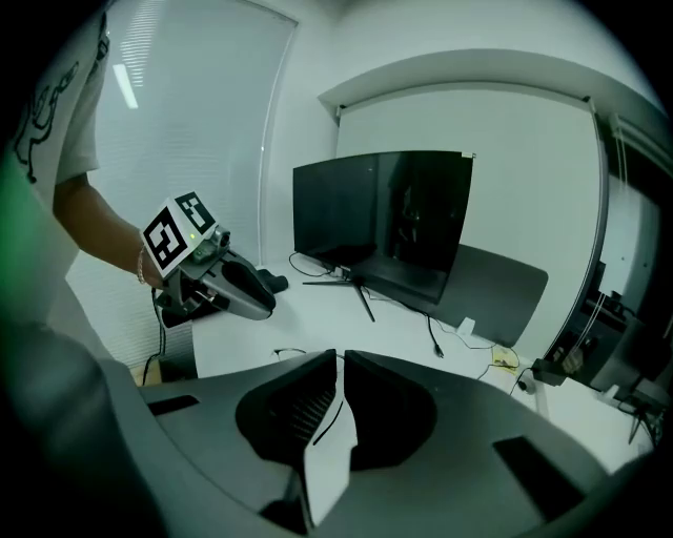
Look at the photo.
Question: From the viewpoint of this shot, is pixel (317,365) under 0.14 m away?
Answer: Yep.

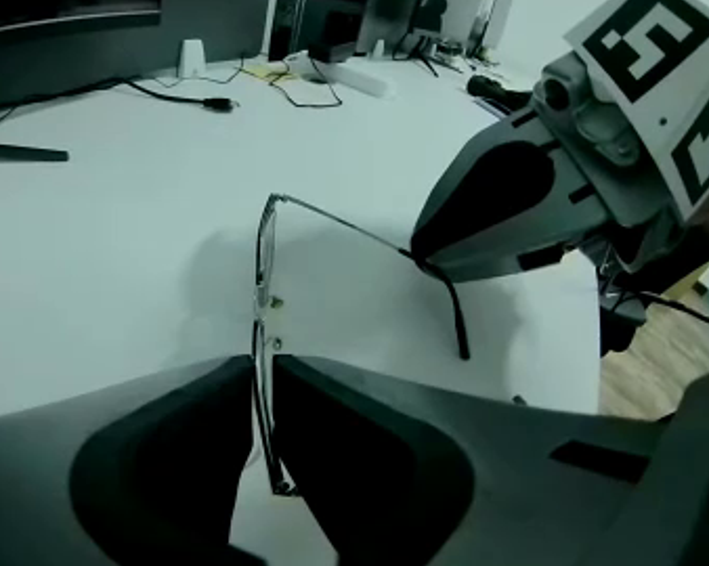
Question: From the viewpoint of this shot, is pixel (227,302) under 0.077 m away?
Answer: Nope.

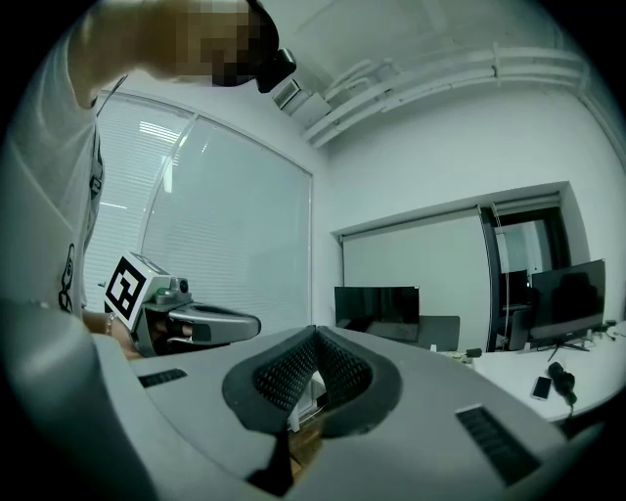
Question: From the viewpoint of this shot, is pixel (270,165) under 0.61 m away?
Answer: Nope.

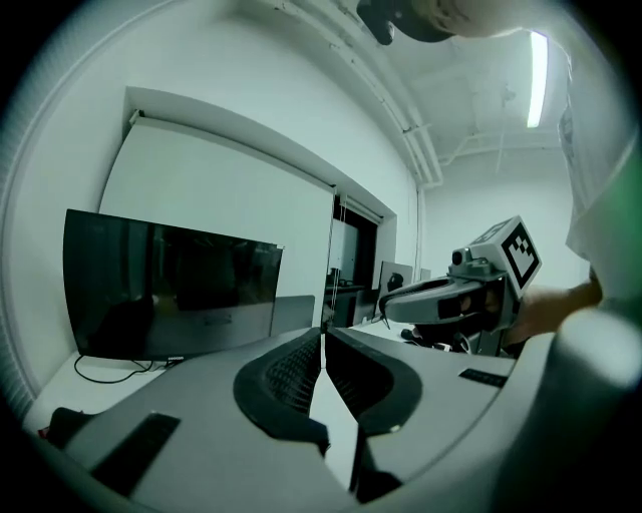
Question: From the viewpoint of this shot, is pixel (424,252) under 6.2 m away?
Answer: Yep.

